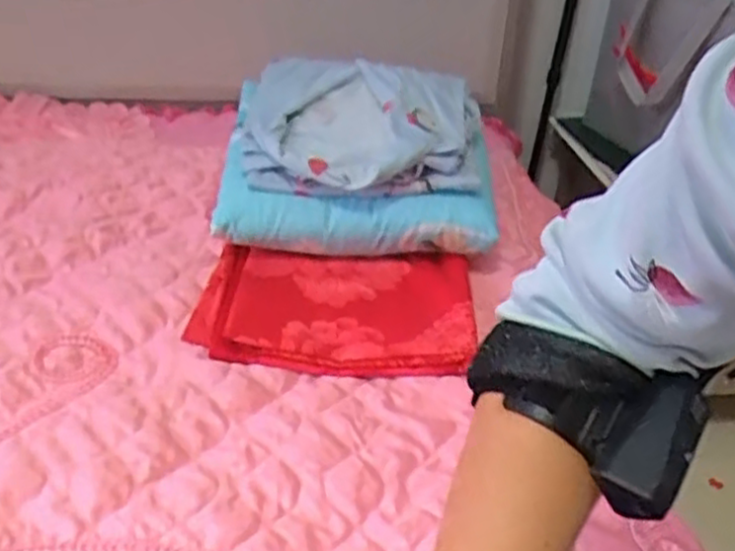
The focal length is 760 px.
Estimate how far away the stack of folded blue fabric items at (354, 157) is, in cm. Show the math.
Endpoints: (212, 212), (495, 212)
True size ≈ 37.0 cm
Size in pixels = 495 − 212 = 283 px
Distance = focal length × true size ÷ size in pixels = 760 × 37.0 ÷ 283 = 99.4 cm
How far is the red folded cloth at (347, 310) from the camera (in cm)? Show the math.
Endpoints: (188, 323), (477, 335)
True size ≈ 33.5 cm
Size in pixels = √((477 − 188)² + (335 − 323)²) = 289 px
Distance = focal length × true size ÷ size in pixels = 760 × 33.5 ÷ 289 = 88.1 cm
